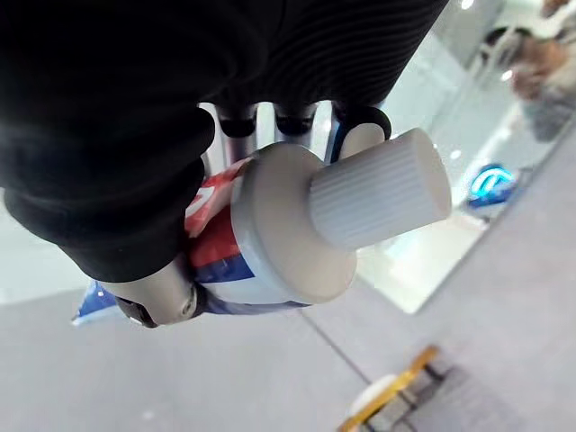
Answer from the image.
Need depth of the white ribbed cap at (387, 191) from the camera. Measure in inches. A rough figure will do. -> 3 inches
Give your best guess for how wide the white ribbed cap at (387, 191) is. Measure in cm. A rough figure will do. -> 3 centimetres
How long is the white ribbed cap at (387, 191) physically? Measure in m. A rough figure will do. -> 0.04 metres
